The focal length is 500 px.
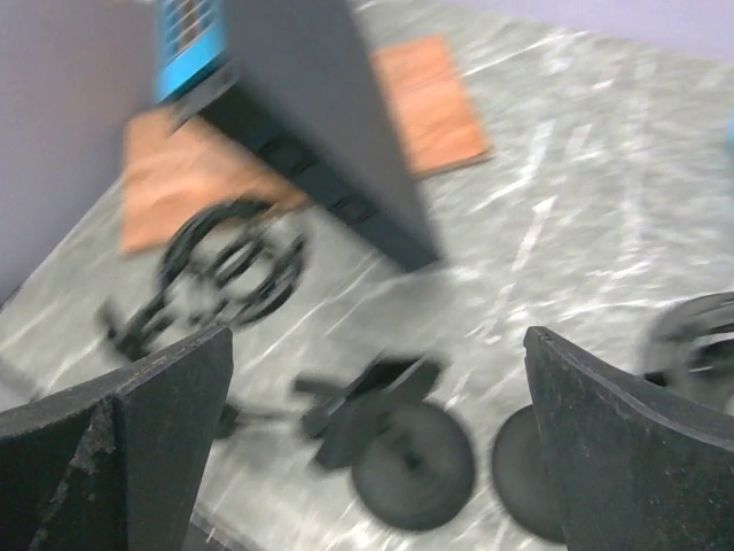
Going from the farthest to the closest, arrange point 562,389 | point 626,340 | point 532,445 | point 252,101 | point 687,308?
point 626,340 → point 532,445 → point 252,101 → point 687,308 → point 562,389

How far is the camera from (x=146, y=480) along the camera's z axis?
0.103 m

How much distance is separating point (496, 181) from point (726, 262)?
241 mm

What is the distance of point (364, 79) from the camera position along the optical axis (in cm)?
54.4

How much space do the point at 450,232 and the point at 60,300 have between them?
0.449 meters

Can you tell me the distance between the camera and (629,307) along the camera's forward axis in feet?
1.496

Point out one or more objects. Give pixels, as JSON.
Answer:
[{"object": "tripod mount", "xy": [231, 263]}]

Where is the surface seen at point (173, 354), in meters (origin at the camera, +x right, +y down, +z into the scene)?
(-0.045, 0.019, 0.120)

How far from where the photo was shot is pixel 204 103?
10.19 inches

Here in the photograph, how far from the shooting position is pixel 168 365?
11.3cm

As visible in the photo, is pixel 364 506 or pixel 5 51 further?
pixel 5 51

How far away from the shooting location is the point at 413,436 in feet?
1.403

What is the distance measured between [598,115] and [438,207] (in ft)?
0.733

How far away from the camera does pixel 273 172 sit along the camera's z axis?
33.8 cm

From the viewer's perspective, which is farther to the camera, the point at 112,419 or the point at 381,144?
the point at 381,144

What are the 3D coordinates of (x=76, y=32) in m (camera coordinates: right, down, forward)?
(-0.337, -0.282, 0.591)

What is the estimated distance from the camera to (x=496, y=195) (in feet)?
1.777

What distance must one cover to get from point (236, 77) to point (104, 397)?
0.707 ft
